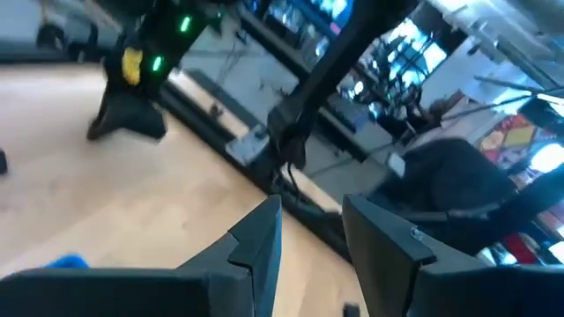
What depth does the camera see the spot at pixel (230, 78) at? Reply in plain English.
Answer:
I'd estimate 326.8 centimetres.
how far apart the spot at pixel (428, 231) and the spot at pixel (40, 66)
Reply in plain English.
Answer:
That's roughly 69.6 centimetres.
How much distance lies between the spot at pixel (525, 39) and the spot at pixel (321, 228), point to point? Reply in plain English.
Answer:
I'd say 351.4 centimetres.
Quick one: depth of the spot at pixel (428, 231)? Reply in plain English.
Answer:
Estimated at 51.4 centimetres.
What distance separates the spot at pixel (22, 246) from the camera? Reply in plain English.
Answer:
It's 26.1 centimetres away.
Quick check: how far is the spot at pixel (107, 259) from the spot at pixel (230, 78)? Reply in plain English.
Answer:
Roughly 318.0 centimetres.
